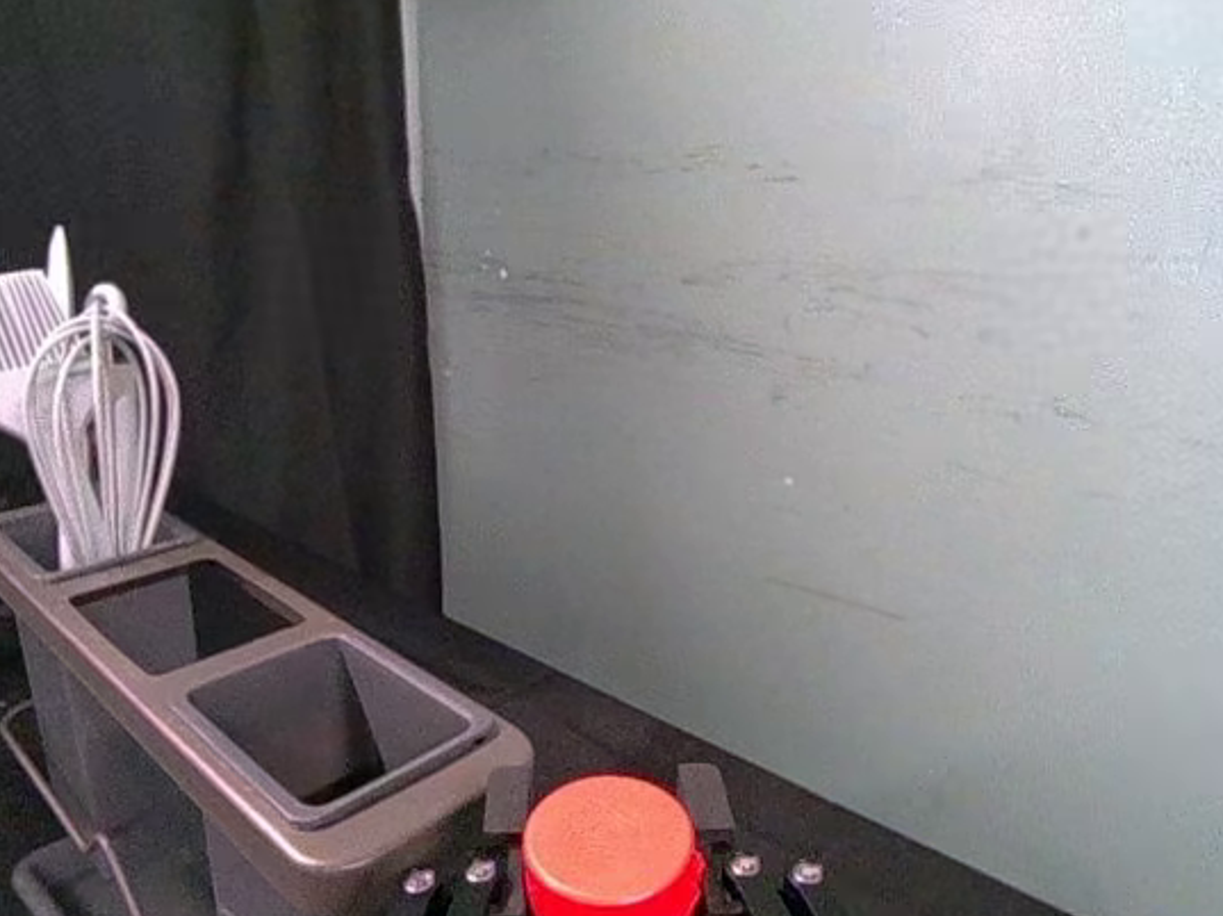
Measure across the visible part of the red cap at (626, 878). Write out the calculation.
True size: about 2.6 cm
Opposite edges: (527, 878), (700, 878)
Size in pixels = 700 - 527 = 173 px
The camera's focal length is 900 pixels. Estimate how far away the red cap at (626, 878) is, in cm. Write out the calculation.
Depth = focal length * true size / size in pixels = 900 * 2.6 / 173 = 13.5 cm
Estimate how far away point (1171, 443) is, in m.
0.56
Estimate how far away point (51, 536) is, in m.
0.33
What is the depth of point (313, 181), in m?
0.89
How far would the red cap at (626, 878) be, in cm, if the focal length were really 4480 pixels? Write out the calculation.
Depth = focal length * true size / size in pixels = 4480 * 2.6 / 173 = 67.3 cm
